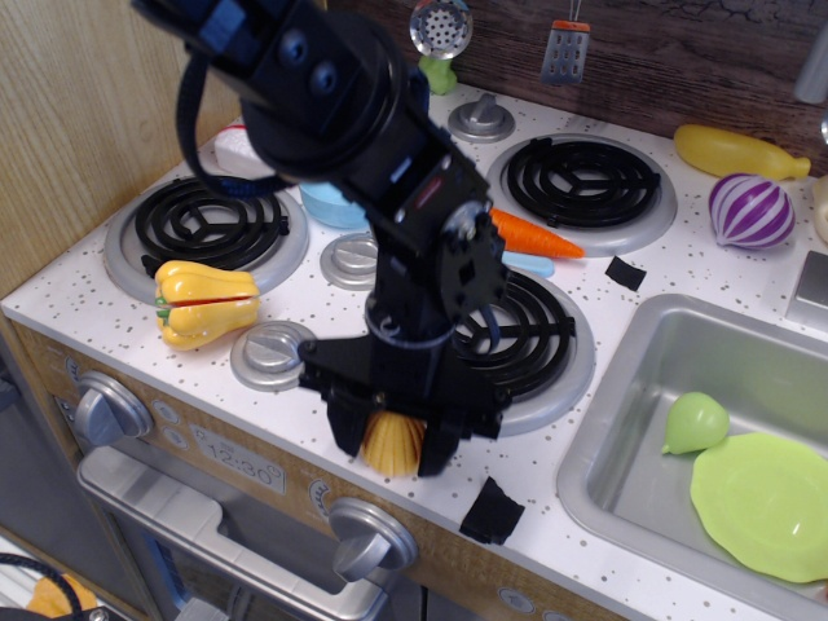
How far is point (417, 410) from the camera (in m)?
0.378
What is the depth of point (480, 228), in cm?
28.0
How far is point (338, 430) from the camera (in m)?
0.390
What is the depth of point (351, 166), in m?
0.209
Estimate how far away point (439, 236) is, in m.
0.274
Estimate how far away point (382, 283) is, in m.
0.320
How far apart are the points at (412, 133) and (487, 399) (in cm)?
15.9
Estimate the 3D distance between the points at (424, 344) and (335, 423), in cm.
8.8
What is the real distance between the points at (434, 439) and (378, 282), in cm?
9.3
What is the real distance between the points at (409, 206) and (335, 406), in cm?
15.1
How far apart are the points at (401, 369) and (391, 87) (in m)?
0.165
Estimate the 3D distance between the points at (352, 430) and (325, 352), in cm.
4.6
